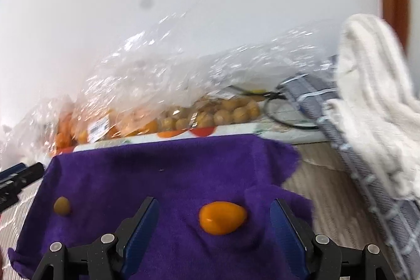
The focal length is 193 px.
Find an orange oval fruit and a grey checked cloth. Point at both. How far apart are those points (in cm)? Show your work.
Orange oval fruit: pixel (222, 217), depth: about 16.0 cm
Grey checked cloth: pixel (366, 175), depth: about 14.4 cm
Difference in the image plane: about 14.6 cm
Depth difference = 16.0 - 14.4 = 1.6 cm
Straight-line distance = sqrt(difference in the image plane^2 + depth difference^2) = sqrt(14.6^2 + 1.6^2) = 14.7 cm
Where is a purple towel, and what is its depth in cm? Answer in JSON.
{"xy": [164, 175], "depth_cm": 23.4}
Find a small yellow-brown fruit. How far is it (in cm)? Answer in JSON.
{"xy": [62, 205], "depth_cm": 19.4}
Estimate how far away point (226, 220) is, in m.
0.16
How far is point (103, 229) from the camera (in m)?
0.19
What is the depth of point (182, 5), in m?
0.25
